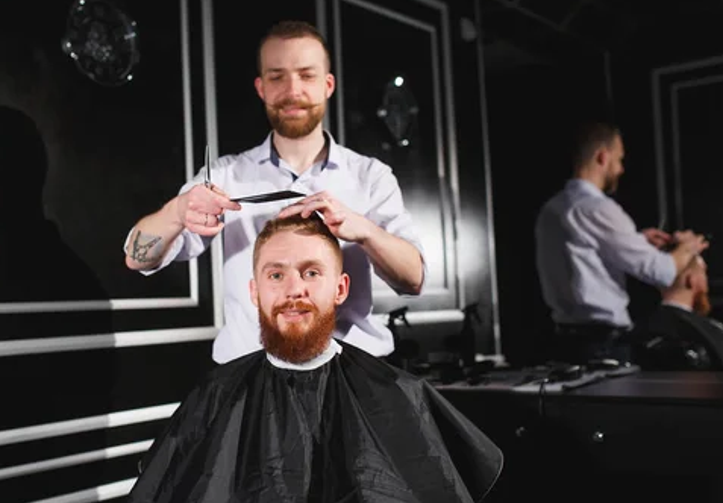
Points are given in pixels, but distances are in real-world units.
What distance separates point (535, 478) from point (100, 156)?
62.2 inches

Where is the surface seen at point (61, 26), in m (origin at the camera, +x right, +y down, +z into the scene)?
(-0.87, -0.65, 2.26)

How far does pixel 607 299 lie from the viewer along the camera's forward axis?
357 cm

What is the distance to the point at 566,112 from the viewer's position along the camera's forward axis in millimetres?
5294

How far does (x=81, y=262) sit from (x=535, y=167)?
390 centimetres

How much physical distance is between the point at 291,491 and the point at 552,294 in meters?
2.56

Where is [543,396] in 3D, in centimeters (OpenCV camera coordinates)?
(52, 41, 225)

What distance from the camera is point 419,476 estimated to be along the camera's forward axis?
4.80 feet

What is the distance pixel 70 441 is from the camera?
2.19 metres

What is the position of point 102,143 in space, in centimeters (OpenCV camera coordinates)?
(-78, -33, 234)

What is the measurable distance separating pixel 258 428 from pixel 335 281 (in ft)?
1.07

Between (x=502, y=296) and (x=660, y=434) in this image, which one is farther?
(x=502, y=296)

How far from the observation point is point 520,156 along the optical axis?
5.62 m

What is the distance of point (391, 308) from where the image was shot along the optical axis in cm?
320

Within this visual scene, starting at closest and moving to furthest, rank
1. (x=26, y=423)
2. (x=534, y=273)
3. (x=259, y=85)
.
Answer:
(x=259, y=85) < (x=26, y=423) < (x=534, y=273)

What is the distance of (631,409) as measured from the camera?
6.84 ft

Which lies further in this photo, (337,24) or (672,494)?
(337,24)

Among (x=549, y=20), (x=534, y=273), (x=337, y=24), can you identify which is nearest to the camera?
(x=337, y=24)

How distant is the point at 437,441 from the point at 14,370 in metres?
1.21

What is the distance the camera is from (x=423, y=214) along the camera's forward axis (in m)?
3.53

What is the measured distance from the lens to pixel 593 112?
5028 mm

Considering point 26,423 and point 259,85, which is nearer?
point 259,85

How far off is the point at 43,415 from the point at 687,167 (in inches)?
165
